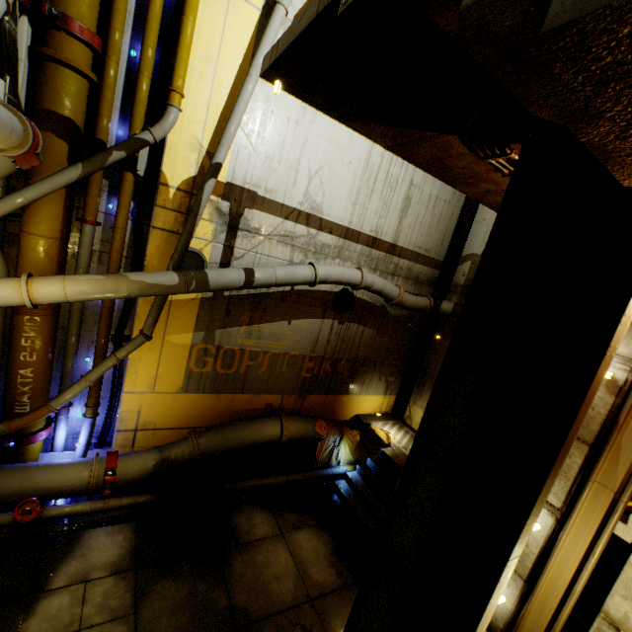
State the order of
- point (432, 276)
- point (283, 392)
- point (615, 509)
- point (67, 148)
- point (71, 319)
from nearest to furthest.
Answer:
1. point (615, 509)
2. point (67, 148)
3. point (71, 319)
4. point (283, 392)
5. point (432, 276)

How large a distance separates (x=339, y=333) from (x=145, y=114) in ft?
24.2

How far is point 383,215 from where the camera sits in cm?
976

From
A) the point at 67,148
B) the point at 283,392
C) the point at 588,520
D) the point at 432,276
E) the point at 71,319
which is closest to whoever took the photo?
the point at 588,520

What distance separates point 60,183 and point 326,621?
941cm

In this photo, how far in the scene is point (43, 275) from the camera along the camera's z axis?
612 cm

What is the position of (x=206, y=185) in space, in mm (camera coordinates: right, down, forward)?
(-2339, -2805, 6773)

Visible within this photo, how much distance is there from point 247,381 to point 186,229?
4524 mm

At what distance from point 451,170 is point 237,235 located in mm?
5036

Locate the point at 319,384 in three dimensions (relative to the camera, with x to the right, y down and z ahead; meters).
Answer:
(0.12, 2.29, 10.52)

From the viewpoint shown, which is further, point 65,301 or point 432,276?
point 432,276

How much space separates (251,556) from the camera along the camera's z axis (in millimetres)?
6664

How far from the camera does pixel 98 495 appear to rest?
706 centimetres

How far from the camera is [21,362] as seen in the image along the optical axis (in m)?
6.36

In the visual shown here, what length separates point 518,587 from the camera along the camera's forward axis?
6195mm

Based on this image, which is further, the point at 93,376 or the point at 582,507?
the point at 93,376

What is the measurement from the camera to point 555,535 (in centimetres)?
578

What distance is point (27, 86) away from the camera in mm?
5773

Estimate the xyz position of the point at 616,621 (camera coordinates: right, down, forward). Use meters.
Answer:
(5.21, 5.30, 5.48)

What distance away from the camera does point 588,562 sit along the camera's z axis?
5230 mm

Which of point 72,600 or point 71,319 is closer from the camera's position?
point 72,600

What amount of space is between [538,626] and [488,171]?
8036mm

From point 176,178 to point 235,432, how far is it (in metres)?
6.22
